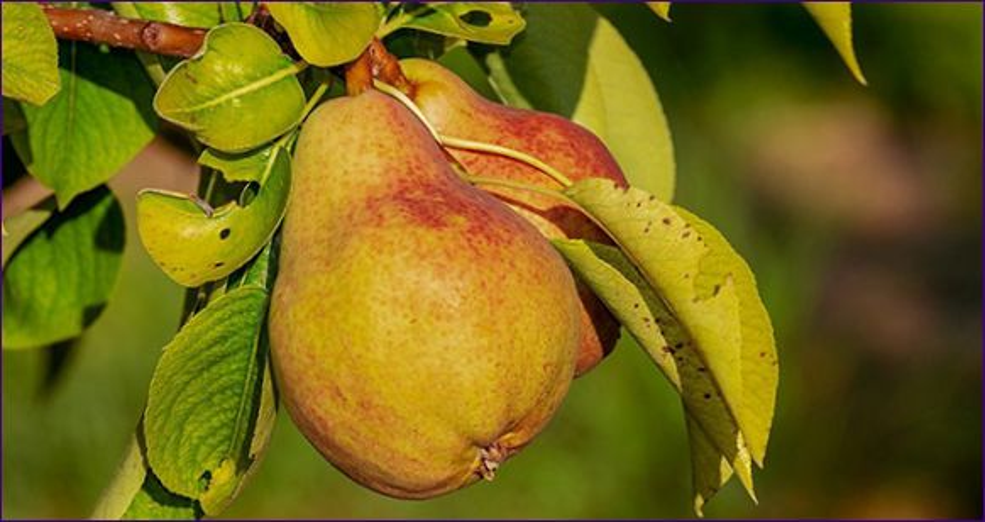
the sunlit leaf at [694, 297] max extent = 7.9 cm.
estimated 3D distance, the pear at [412, 309] to the sunlit leaf at [694, 297] = 7.2 cm.
object width the pear at [412, 309] = 7.1 cm.
width (the curled leaf at [210, 400]) = 3.1 cm.
the curled leaf at [210, 400] distance to camera = 64.7 cm.
range to the yellow-green leaf at [665, 353] = 64.8 cm.
true distance the branch at [124, 31] to the yellow-green leaf at [665, 353] = 16.0 cm.
